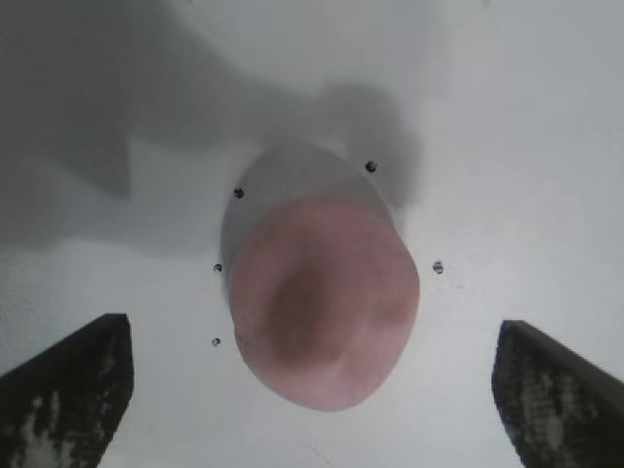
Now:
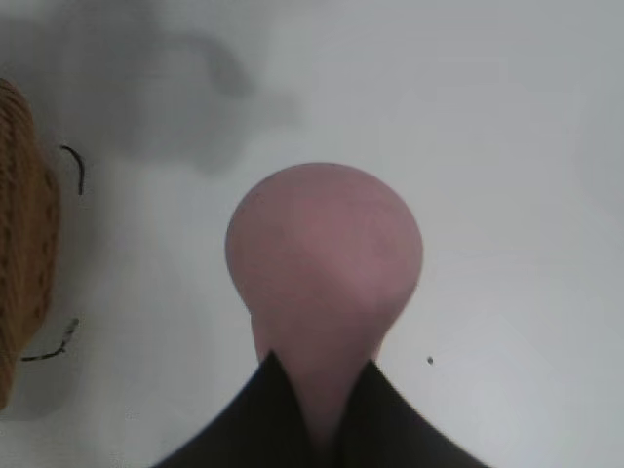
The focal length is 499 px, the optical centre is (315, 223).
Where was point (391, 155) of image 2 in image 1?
out of view
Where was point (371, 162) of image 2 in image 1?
out of view
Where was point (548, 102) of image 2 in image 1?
out of view
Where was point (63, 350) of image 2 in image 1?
out of view
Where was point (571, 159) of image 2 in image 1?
out of view
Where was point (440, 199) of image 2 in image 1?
out of view
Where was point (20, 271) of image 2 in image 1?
out of view
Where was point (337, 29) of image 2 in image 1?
out of view
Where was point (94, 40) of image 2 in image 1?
out of view
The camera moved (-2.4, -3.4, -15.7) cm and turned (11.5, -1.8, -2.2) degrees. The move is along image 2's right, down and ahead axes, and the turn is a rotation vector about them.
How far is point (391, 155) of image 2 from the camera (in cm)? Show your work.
In image 1: out of view, so can't triangulate
Depth by eye ≈ 34.4 cm
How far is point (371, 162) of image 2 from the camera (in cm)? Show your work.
In image 1: out of view, so can't triangulate
Depth by eye ≈ 34.4 cm
